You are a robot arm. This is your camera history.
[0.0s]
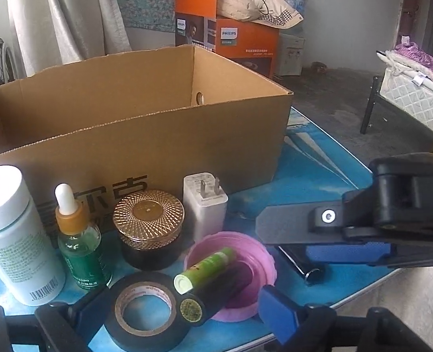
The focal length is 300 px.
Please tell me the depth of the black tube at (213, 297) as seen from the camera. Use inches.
6.7
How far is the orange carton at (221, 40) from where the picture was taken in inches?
55.0
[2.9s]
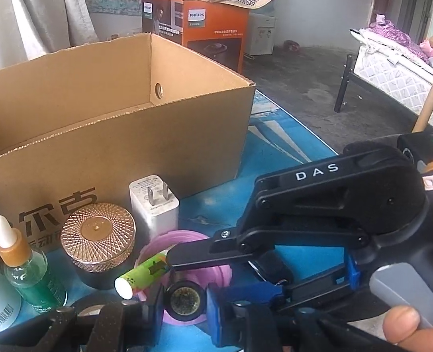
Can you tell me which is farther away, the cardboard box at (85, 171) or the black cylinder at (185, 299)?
cardboard box
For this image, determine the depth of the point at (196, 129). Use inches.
9.4
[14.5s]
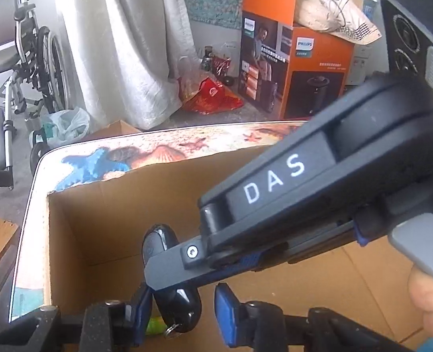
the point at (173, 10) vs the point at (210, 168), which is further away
point at (173, 10)
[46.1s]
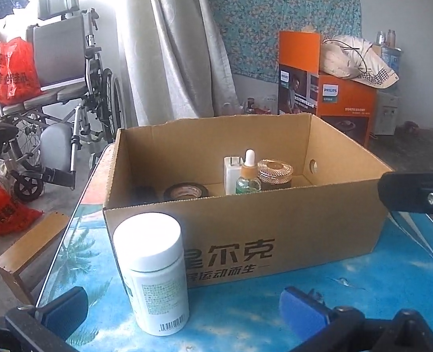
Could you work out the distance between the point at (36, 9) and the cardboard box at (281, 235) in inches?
80.4
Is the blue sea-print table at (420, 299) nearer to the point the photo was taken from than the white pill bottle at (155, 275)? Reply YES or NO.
NO
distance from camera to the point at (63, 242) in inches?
14.5
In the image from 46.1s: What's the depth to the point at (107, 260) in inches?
13.5
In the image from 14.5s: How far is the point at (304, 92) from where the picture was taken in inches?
55.9
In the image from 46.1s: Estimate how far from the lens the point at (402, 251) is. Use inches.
14.0
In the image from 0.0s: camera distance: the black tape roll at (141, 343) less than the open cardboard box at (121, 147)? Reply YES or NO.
YES
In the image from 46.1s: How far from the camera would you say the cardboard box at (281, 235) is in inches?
11.6
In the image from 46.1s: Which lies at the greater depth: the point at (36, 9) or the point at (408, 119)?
point at (408, 119)
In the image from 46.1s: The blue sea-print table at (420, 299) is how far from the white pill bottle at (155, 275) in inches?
12.4
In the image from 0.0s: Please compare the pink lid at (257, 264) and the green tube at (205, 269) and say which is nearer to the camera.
green tube
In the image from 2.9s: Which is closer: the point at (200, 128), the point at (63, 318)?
point at (63, 318)
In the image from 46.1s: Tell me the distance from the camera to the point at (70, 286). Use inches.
11.8
